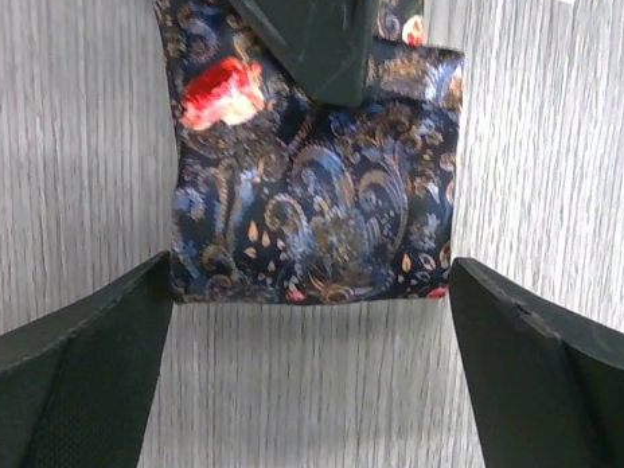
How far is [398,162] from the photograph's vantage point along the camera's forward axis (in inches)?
5.15

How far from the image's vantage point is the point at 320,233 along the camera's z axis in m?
0.13

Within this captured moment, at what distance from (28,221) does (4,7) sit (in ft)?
0.19

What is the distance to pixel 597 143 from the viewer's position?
15.6 cm

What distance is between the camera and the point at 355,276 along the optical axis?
132mm

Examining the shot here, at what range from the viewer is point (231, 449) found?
0.17 m

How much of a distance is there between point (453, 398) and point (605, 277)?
6.2 cm

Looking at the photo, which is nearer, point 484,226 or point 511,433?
point 511,433

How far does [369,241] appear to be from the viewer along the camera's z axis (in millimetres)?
131

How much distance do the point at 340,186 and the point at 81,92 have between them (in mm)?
76

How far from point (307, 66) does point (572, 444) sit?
8.8 cm

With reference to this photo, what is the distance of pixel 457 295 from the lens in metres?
0.14

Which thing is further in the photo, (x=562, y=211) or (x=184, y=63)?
(x=562, y=211)

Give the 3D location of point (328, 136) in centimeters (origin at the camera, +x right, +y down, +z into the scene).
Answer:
(0.4, -2.4, 12.8)

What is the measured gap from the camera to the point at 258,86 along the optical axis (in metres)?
0.13

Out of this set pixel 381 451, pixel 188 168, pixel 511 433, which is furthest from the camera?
pixel 381 451

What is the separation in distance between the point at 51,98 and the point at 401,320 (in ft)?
0.39

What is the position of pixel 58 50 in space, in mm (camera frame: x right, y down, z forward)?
(-68, -49, 140)

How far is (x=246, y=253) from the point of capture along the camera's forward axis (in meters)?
0.13

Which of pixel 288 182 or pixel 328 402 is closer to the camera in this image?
pixel 288 182

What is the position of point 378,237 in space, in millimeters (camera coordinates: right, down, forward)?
(17, 1, 132)

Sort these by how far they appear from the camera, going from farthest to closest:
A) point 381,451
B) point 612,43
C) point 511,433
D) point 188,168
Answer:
point 381,451 → point 612,43 → point 188,168 → point 511,433

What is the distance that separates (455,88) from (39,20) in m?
0.11
